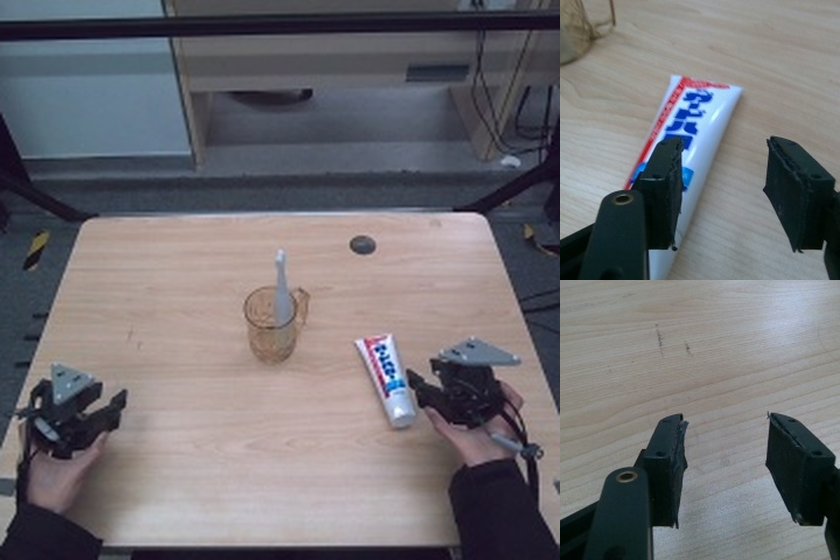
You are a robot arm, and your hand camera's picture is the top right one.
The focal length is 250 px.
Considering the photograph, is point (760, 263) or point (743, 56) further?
point (743, 56)

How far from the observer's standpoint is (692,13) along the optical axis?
28.6cm

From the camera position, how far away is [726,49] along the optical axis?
249 mm

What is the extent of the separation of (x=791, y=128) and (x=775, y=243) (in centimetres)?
8.8

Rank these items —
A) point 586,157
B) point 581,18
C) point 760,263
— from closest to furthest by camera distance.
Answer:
point 760,263, point 586,157, point 581,18

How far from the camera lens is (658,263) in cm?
10.9

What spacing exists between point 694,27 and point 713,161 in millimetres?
164

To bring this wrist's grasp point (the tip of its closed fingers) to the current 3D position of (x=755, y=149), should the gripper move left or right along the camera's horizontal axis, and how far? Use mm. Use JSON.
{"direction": "right", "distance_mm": 30}

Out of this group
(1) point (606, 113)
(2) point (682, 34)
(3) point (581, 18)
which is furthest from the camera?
(2) point (682, 34)

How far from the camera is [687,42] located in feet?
0.840

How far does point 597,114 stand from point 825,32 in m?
0.242

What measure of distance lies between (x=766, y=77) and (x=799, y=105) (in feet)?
0.132

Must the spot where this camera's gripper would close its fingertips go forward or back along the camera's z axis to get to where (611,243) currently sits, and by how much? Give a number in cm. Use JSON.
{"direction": "back", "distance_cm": 5.8}

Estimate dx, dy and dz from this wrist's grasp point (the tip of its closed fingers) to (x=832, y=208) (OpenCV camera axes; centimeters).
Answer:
(2.6, 1.3, -4.2)

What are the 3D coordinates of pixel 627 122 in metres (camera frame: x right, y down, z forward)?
(-0.057, -0.013, 0.200)

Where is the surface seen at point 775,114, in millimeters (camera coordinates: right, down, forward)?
(60, -20, 203)

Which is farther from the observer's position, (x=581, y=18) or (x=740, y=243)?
(x=581, y=18)

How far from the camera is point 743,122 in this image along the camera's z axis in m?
0.199

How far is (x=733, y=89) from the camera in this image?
7.79 inches

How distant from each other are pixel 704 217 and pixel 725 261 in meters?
0.028

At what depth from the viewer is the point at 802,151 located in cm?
8.7

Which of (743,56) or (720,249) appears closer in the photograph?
(720,249)

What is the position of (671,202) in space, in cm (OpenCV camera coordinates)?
(-0.9, 1.9, 7.9)

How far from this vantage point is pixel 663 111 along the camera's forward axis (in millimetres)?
174

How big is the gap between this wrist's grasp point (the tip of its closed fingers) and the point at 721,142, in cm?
7.6

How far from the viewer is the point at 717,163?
7.02 inches

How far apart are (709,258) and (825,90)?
0.167m
